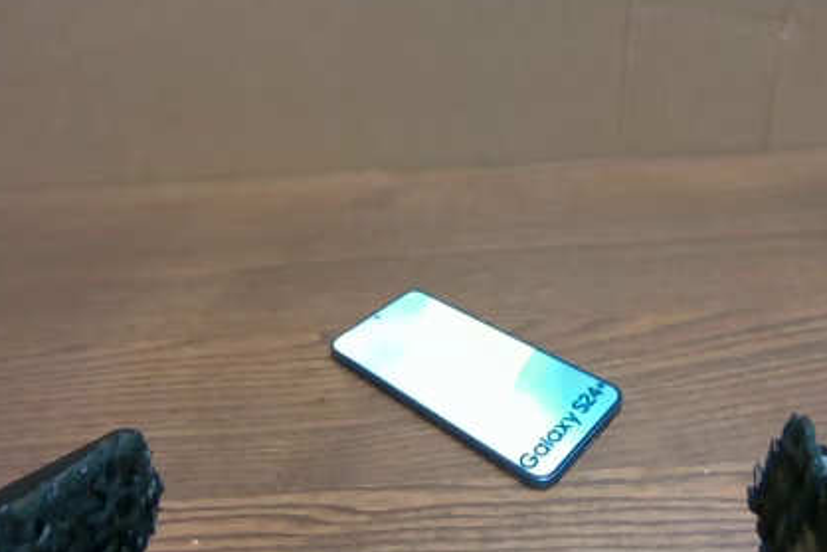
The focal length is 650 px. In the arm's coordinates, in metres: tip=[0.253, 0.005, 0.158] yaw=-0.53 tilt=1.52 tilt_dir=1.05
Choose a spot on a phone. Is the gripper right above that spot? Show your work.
Phone: at (527, 406)
Going straight down, the gripper lands: below the image
Error right in the image ≈ 0.027 m
Error up in the image ≈ 0.180 m
Image right, in the arm's axes = (cos(yaw), sin(yaw)) = (cos(-0.53), sin(-0.53)) = (0.863, -0.506)
Image up, in the arm's axes = (-sin(yaw), cos(yaw)) = (0.506, 0.863)
Move = error right × image right + error up × image up = 0.027 × (0.863, -0.506) + 0.180 × (0.506, 0.863) = (0.114, 0.142) m
Goal = tip + move = (0.253, 0.005) + (0.114, 0.142) = (0.367, 0.147) m
Length of the move = √(0.114² + 0.142²) = 0.182 m
Lined up (within 0.02 m)? 0.182 ≥ 0.02, so no
